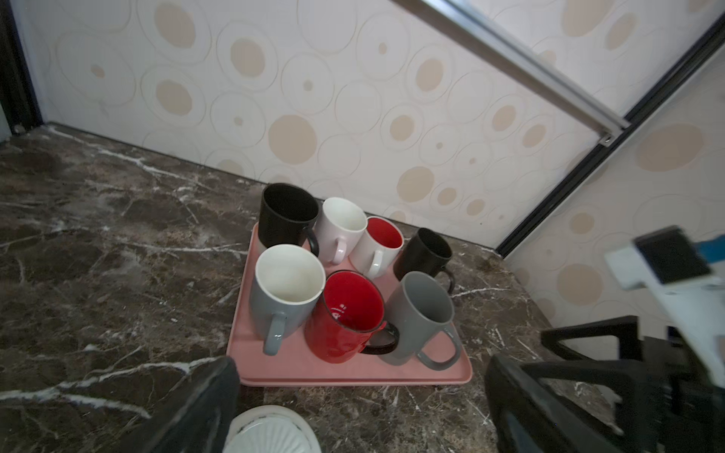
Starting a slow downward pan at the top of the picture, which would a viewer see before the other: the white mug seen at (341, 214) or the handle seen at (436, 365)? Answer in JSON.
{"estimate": "the white mug"}
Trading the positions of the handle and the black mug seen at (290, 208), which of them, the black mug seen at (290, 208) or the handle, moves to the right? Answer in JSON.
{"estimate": "the black mug"}
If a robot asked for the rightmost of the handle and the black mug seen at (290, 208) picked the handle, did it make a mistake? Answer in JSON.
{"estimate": "no"}
